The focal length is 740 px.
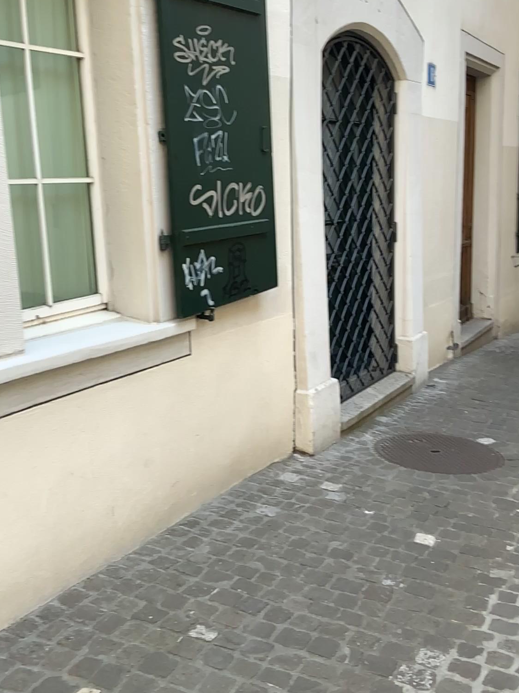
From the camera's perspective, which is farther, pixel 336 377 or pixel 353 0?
pixel 336 377

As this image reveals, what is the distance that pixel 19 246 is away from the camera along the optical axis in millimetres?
2865

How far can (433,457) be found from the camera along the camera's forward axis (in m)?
4.22

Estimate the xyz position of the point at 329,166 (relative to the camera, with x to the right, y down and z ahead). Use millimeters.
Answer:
(408, -1042, 4248)

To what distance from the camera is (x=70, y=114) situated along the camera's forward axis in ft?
9.95

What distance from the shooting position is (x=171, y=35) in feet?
9.52

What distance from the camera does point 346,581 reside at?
9.30 ft

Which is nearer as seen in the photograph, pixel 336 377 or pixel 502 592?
pixel 502 592

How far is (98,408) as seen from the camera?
9.38 ft

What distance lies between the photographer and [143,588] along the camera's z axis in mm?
2740

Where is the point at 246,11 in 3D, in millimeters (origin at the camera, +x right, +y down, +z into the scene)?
(-58, -1570, 3384)

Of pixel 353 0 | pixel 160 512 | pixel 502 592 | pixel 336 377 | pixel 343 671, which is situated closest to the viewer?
pixel 343 671

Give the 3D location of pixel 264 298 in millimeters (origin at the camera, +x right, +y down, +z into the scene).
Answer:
(24, -255, 3879)

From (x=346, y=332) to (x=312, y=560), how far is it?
6.75ft

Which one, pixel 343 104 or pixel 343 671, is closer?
pixel 343 671

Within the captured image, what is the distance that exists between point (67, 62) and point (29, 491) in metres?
1.73

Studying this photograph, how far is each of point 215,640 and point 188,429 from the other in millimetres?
1117

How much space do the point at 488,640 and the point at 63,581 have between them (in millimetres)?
1493

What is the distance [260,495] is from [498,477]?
128 cm

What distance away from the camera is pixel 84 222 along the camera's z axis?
312cm

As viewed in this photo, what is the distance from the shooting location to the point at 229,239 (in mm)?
3381

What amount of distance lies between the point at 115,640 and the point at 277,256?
84.0 inches

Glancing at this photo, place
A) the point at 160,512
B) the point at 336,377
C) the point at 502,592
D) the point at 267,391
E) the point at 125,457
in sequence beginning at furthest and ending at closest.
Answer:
the point at 336,377
the point at 267,391
the point at 160,512
the point at 125,457
the point at 502,592
